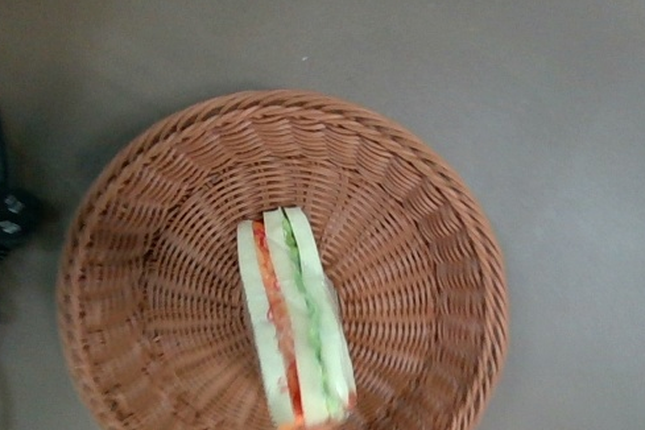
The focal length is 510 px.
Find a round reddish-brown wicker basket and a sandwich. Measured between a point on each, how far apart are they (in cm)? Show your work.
Round reddish-brown wicker basket: at (160, 354), depth ≈ 36.5 cm
Sandwich: at (292, 298), depth ≈ 31.8 cm
Gap in the image plane ≈ 10.7 cm
Depth gap = 36.5 - 31.8 = 4.7 cm
Distance = √(gap in the image plane² + depth gap²) = √(10.7² + 4.7²) = 11.7 cm
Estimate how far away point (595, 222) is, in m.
0.368
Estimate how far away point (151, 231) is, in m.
0.343
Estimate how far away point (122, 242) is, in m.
0.330
